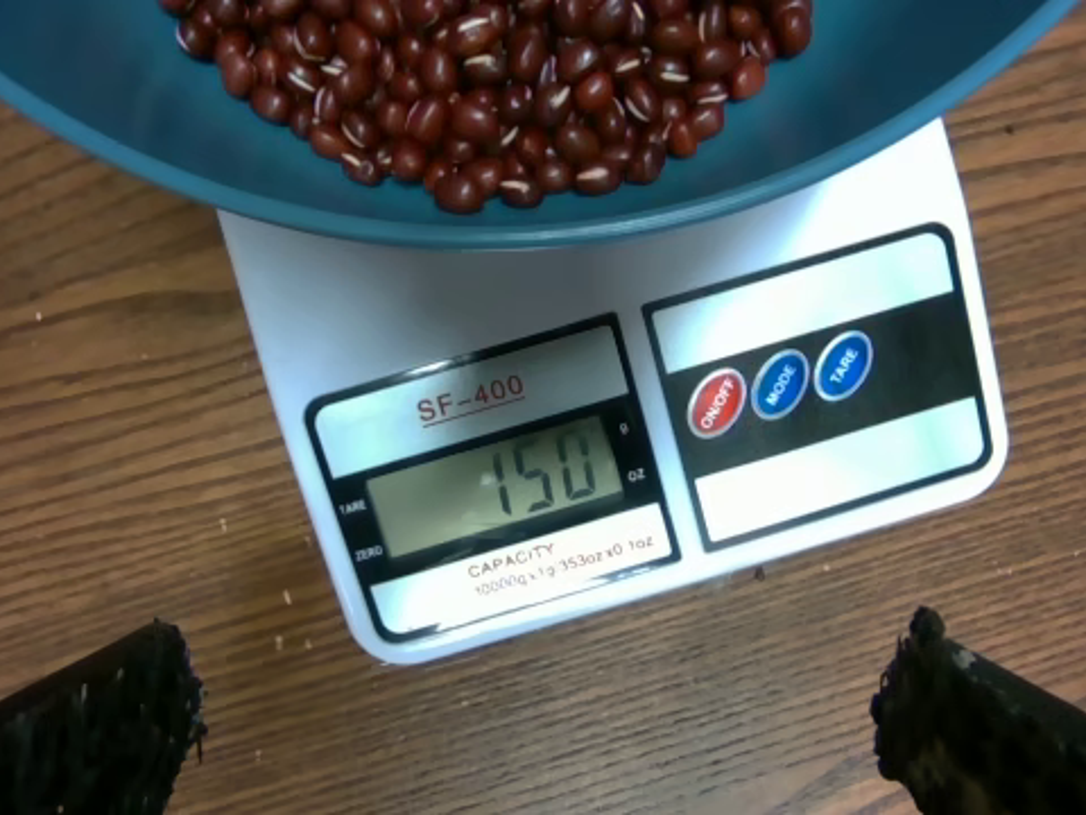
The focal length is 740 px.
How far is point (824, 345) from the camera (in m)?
0.158
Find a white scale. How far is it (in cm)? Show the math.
Location: (593, 422)
Edges: (287, 445), (980, 296)
Size in the image = √((980 − 287)² + (445 − 296)²) = 709 px
True size ≈ 15.1 cm
Distance from the camera = focal length × true size / size in the image = 740 × 15.1 / 709 = 15.8 cm
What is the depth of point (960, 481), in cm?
16.4
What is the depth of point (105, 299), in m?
0.171
